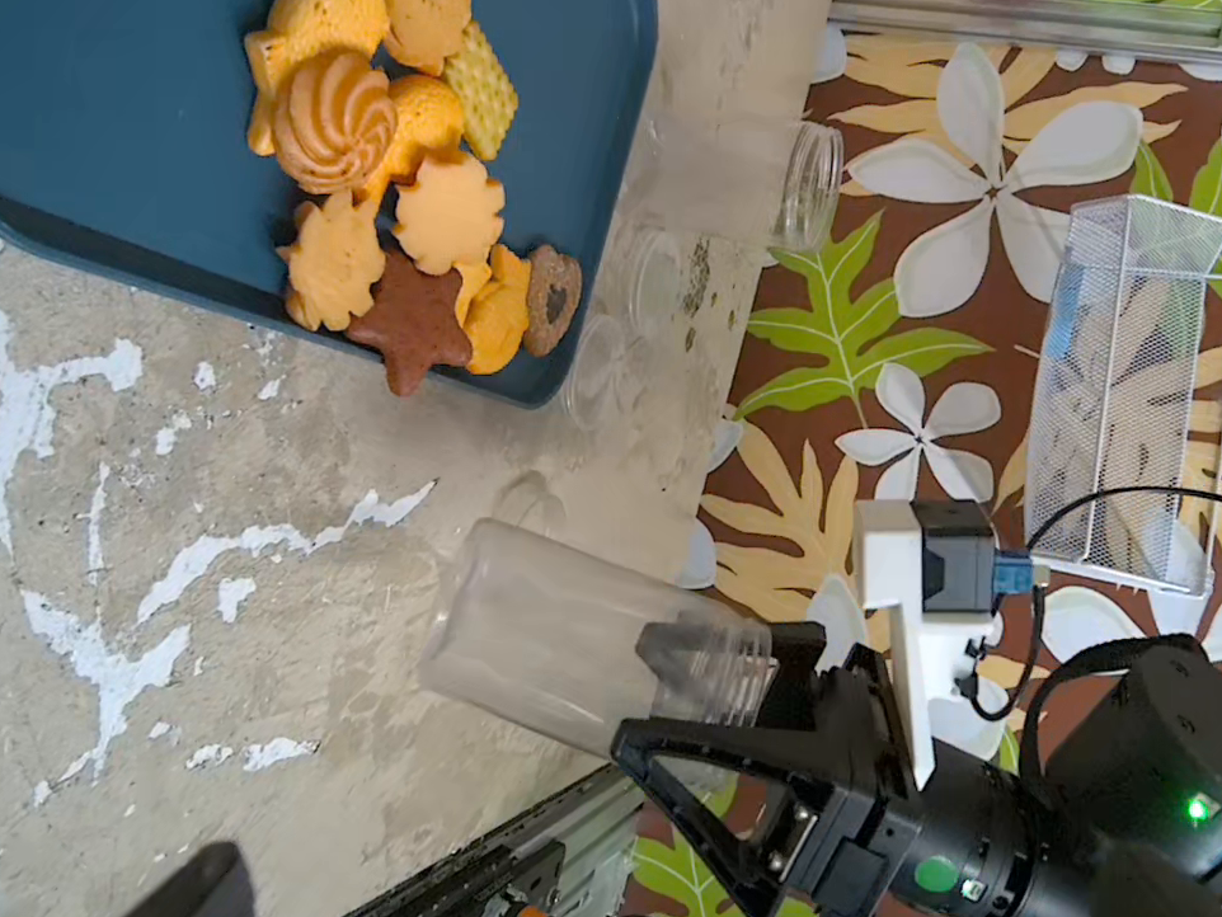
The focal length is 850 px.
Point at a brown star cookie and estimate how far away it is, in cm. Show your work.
Location: (409, 327)
Endpoints: (388, 384), (443, 274)
Apparent size = sqrt((443 - 388)**2 + (384 - 274)**2) = 123 px
Actual size ~ 4.4 cm
Depth = focal length * actual size / apparent size = 850 * 4.4 / 123 = 30.4 cm
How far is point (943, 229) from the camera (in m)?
0.825
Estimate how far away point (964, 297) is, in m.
0.808
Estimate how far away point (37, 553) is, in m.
0.231
